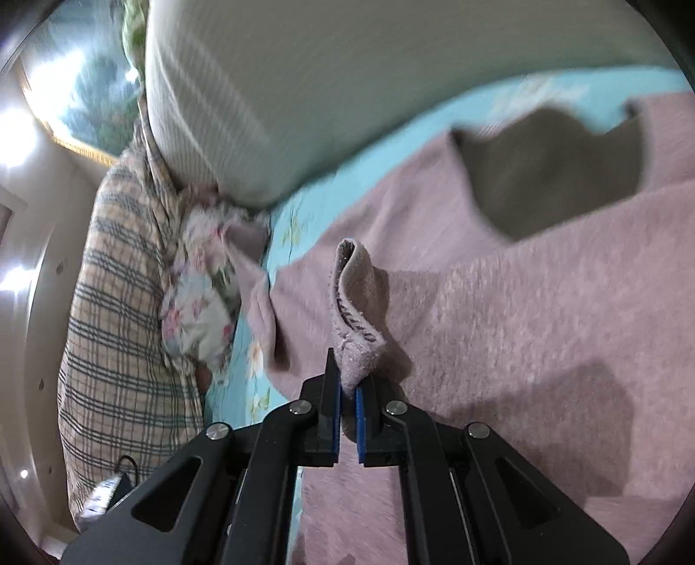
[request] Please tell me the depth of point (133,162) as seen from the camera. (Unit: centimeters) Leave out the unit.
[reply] 41.2
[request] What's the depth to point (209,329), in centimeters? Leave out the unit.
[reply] 47.8
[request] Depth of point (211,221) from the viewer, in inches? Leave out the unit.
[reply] 19.7
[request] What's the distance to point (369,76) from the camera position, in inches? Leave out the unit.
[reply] 8.3
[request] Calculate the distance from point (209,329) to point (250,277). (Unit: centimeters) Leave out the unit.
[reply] 16.4
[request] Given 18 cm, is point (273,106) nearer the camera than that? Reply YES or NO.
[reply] NO
